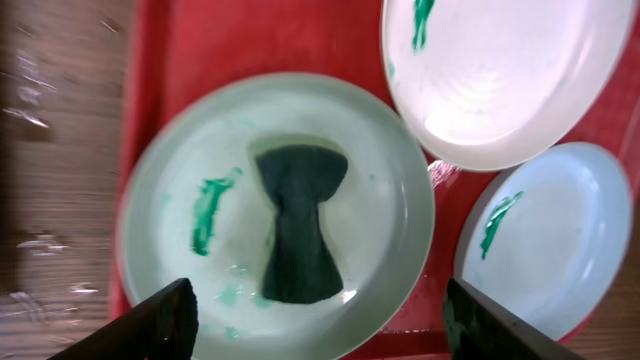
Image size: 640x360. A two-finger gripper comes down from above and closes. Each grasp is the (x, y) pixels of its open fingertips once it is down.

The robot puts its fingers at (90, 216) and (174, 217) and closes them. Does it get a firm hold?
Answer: Yes

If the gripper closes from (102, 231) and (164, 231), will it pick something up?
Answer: Yes

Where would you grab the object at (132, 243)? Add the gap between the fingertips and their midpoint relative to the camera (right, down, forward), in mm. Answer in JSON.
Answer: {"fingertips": [[98, 224], [169, 229]], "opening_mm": 34, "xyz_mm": [-100, 25, 172]}

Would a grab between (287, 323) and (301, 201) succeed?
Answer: No

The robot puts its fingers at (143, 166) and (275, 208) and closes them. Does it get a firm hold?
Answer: No

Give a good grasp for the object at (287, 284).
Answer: [[251, 215], [330, 209]]

